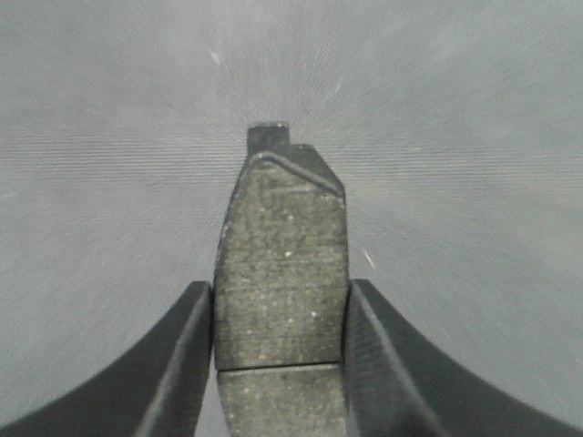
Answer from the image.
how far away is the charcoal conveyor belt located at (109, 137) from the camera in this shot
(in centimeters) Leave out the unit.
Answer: 28.8
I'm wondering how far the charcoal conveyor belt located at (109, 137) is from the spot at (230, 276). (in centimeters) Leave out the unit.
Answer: 21.1
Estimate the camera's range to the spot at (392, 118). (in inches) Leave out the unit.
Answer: 11.2
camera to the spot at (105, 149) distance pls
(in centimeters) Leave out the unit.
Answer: 28.6
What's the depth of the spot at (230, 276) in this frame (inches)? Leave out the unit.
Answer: 4.4
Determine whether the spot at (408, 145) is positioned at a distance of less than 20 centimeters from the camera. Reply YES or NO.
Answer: NO
